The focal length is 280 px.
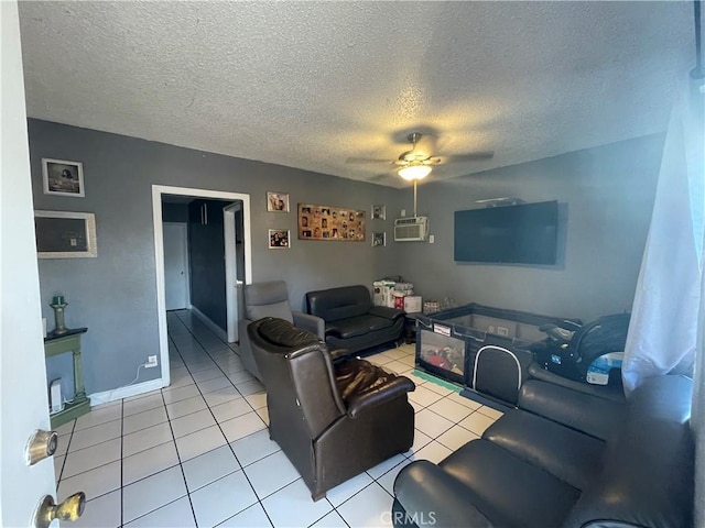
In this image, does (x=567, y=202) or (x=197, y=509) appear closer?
(x=197, y=509)

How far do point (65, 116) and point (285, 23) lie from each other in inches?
88.1

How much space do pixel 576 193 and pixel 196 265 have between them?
665cm

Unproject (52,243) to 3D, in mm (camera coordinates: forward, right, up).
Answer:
(2373, -2557, 174)

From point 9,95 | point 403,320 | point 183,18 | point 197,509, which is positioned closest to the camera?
point 9,95

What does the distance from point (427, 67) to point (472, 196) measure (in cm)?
264

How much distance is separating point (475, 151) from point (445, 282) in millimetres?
1968

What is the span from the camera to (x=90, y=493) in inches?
65.0

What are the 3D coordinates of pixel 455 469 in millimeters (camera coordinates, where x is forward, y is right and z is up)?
(1302, 481, -960)

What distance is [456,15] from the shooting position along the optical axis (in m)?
1.29

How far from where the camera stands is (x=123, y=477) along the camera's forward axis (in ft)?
5.79

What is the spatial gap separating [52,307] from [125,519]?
1874mm

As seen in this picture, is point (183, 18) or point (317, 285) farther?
point (317, 285)

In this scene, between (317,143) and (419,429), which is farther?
(317,143)

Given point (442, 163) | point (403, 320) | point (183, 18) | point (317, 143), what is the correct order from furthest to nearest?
point (403, 320)
point (442, 163)
point (317, 143)
point (183, 18)

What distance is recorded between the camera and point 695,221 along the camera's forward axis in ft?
4.10

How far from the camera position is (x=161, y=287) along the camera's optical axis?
291cm

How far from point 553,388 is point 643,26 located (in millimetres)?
1972

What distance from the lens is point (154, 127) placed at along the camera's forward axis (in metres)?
2.49

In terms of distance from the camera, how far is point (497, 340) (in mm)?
2605

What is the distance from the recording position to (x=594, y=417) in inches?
59.8

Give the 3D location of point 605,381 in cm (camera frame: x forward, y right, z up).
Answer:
(187, 170, -79)

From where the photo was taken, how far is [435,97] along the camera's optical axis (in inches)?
78.1
